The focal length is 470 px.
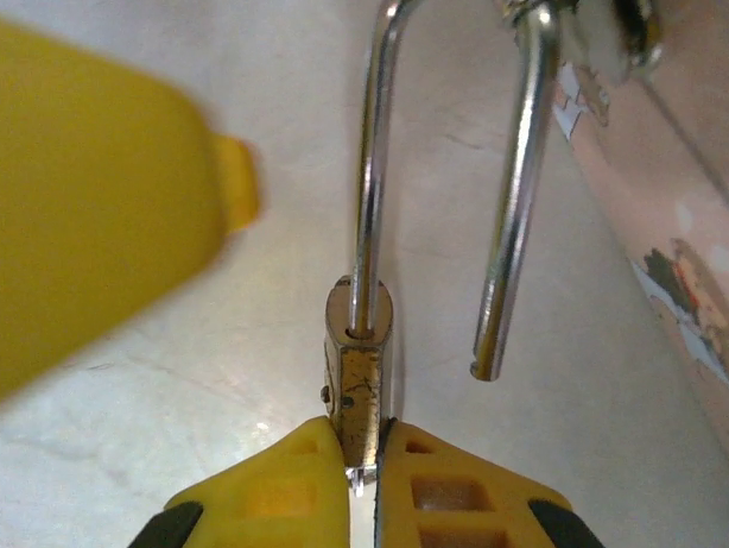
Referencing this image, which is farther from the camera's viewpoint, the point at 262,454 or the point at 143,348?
the point at 143,348

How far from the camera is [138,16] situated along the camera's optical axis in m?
0.127

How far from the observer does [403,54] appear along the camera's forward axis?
108 mm

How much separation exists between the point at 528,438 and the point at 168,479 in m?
0.097

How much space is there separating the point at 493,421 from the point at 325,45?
0.097 metres

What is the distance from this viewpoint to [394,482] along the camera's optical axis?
69mm

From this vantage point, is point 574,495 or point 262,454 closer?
point 262,454

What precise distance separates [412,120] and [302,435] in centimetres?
7.2

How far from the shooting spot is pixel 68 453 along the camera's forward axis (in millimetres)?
138

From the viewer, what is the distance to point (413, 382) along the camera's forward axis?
110 millimetres

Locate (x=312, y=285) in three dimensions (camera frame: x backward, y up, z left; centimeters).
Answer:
(-11.6, -0.3, 1.3)

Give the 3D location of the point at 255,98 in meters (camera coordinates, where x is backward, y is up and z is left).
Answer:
(-0.118, 0.045, 0.028)

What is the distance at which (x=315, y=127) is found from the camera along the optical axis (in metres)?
0.114

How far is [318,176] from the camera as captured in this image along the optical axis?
114 millimetres

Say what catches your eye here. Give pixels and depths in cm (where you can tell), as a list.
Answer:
- padlock [360,359]: 7.6 cm
- shackle [374,145]

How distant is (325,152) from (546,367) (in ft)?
0.233

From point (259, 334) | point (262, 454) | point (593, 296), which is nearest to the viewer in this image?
point (262, 454)

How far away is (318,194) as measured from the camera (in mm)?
115
